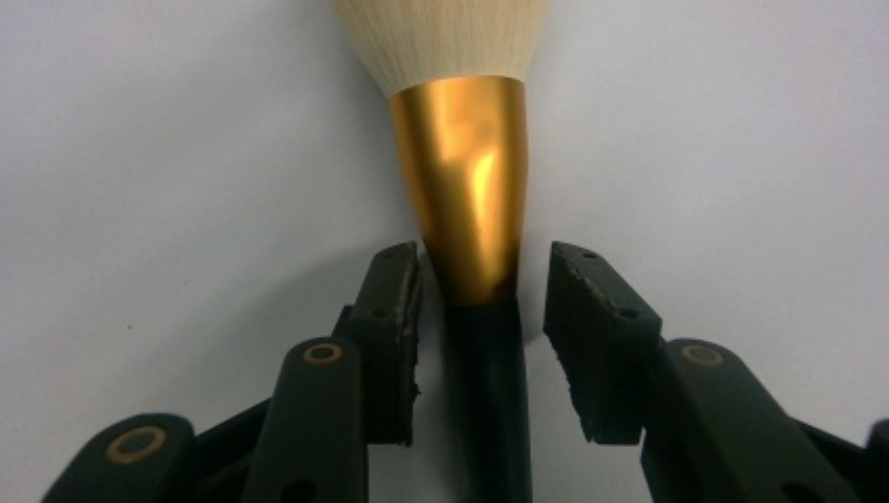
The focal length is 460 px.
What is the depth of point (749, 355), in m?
0.120
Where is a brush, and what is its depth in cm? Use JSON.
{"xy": [445, 49], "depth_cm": 7.4}
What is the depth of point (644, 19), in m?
0.117
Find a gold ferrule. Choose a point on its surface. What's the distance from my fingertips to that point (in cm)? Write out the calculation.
Where the fingertips would meet: pixel (483, 282), depth ~ 11.4 cm
Gold ferrule: pixel (458, 116), depth ~ 7.8 cm
Ahead = object depth - fingertip depth = 7.8 - 11.4 = -3.6 cm
Right of the fingertips ~ -0.7 cm
Down from the fingertips ~ -3.1 cm
Straight-line distance = sqrt(ahead**2 + right**2 + down**2) = sqrt((-3.6)**2 + (-0.7)**2 + (-3.1)**2) = 4.8 cm
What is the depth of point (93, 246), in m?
0.113
